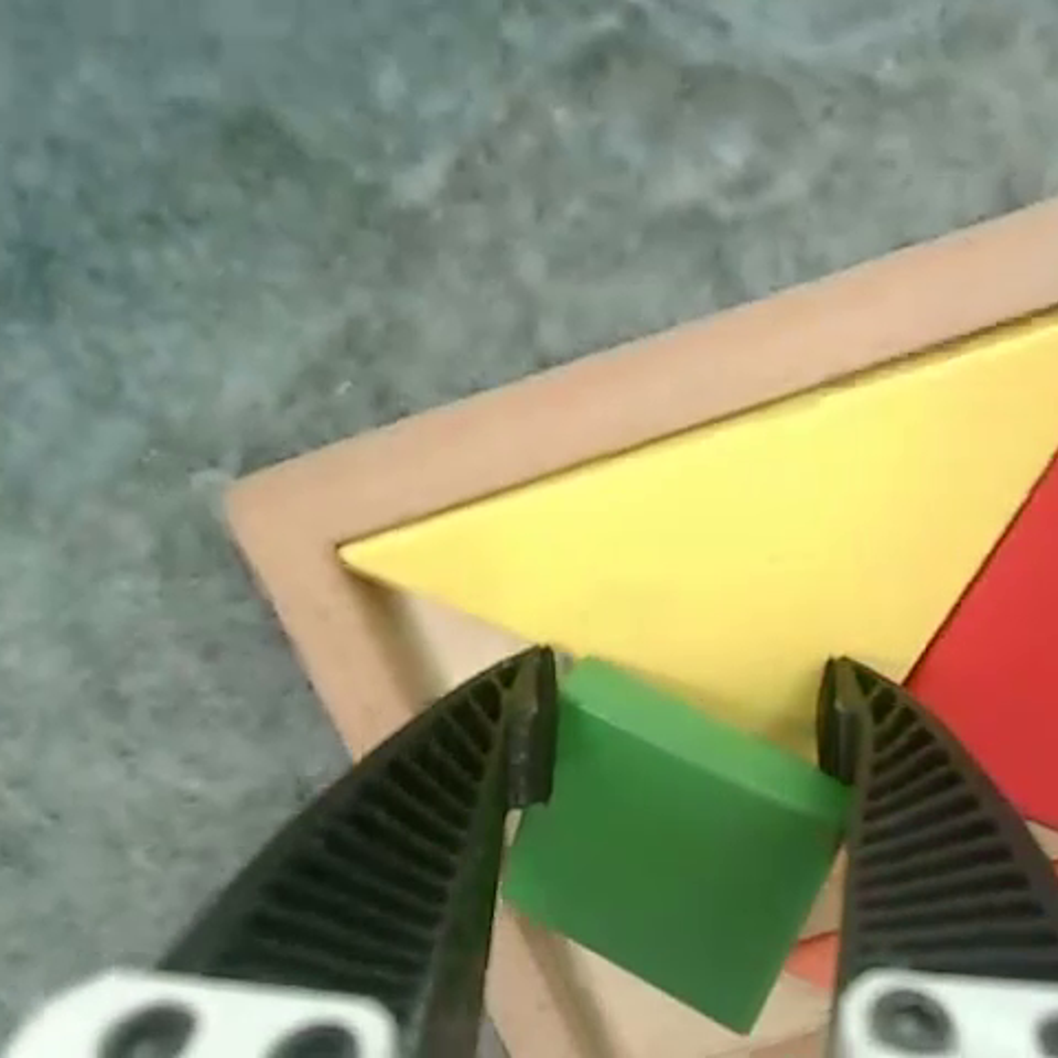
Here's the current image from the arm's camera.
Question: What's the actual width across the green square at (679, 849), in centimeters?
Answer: approx. 3.2 cm

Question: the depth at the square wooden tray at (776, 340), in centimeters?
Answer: approx. 11.3 cm

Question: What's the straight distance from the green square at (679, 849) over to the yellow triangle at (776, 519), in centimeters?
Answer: approx. 4.0 cm

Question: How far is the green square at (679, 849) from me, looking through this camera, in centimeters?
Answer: approx. 11.5 cm

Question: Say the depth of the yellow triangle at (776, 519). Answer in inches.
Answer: approx. 4.7 in

